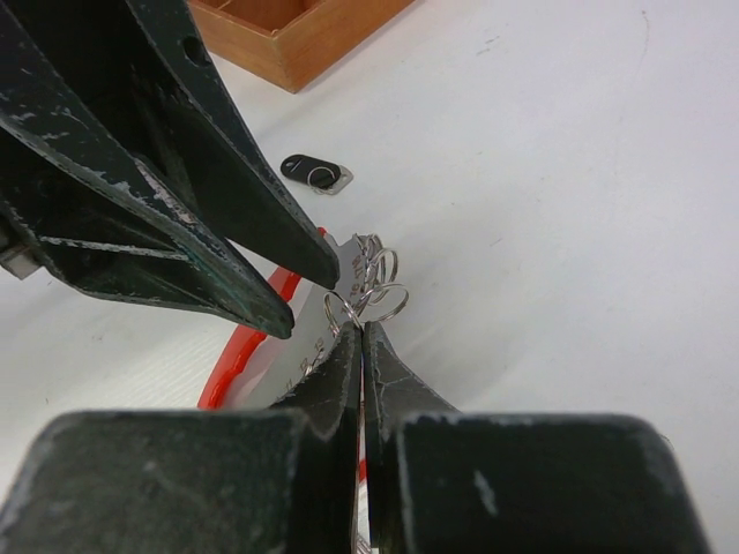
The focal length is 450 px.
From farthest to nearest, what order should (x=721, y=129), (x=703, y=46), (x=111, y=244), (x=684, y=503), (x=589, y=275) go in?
(x=703, y=46), (x=721, y=129), (x=589, y=275), (x=111, y=244), (x=684, y=503)

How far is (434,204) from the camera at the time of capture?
28.2 cm

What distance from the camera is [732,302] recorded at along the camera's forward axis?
0.696 feet

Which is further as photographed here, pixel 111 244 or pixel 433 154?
pixel 433 154

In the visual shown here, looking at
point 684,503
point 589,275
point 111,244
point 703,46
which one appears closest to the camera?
point 684,503

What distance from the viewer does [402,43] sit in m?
0.381

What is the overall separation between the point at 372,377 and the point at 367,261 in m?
0.079

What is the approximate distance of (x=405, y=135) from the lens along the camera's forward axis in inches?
12.60

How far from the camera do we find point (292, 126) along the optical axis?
35.1 cm

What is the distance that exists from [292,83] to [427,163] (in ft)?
0.475

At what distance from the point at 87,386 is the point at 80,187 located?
0.177 meters

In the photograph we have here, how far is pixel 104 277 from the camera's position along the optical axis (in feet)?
0.496

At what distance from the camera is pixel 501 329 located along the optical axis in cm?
22.9

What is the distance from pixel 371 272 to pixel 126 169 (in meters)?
0.086

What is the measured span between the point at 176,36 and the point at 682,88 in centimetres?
31.1

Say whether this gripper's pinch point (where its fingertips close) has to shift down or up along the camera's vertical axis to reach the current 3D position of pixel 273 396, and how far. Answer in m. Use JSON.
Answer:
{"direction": "down", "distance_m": 0.044}

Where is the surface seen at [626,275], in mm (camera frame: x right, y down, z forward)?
(132, -2, 230)

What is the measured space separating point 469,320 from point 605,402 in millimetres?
73

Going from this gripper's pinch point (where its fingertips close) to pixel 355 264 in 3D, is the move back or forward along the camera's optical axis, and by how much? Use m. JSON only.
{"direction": "forward", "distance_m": 0.019}

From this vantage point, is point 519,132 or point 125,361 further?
point 519,132

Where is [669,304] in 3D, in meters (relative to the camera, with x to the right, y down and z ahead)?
(0.146, 0.012, 0.218)

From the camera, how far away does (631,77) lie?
0.304m

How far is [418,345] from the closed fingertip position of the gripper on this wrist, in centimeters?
9.1

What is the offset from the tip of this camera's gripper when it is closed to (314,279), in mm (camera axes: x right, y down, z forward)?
(-17, -16, 4)

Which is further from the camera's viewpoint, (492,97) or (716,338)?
(492,97)

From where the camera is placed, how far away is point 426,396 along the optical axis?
0.280 ft

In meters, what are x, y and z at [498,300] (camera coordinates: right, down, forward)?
(0.068, 0.012, 0.238)
